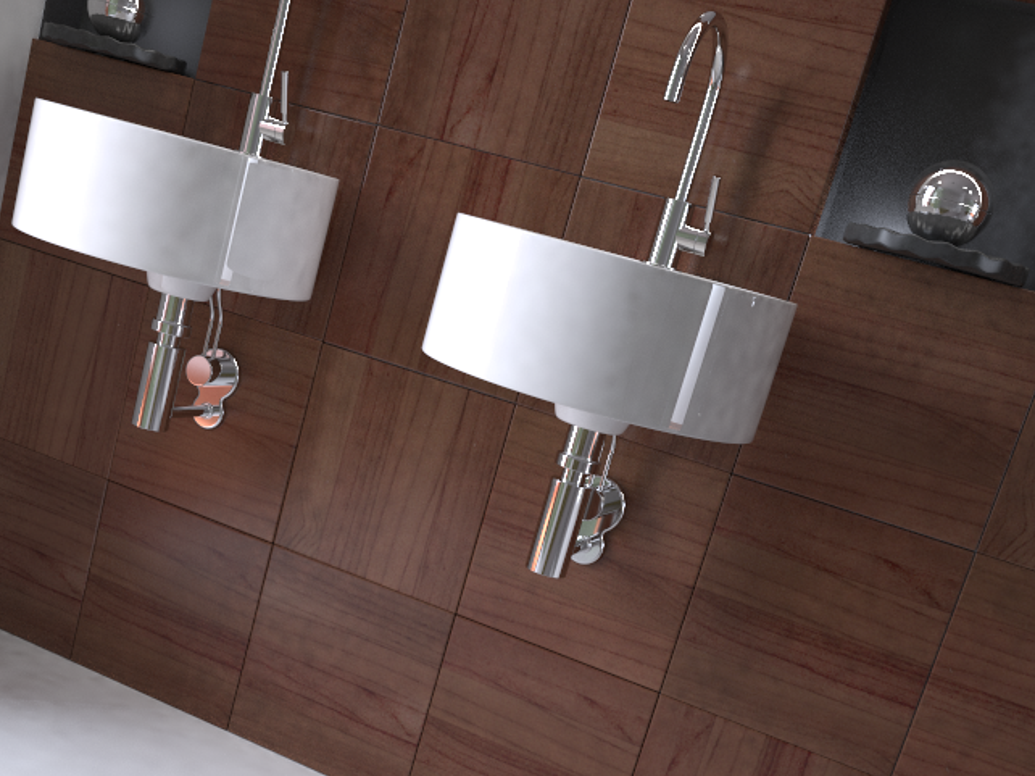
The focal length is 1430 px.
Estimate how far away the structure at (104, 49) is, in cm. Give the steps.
Edge pixels: (40, 29), (185, 65)
Physical size ≈ 23.1 cm
Size in pixels = √((185 − 40)² + (65 − 29)²) = 149 px
Distance = focal length × physical size ÷ size in pixels = 1430 × 23.1 ÷ 149 = 221.7 cm
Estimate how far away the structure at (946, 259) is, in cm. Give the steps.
Edge pixels: (846, 229), (1027, 276)
Physical size ≈ 23.0 cm
Size in pixels = √((1027 − 846)² + (276 − 229)²) = 187 px
Distance = focal length × physical size ÷ size in pixels = 1430 × 23.0 ÷ 187 = 175.9 cm
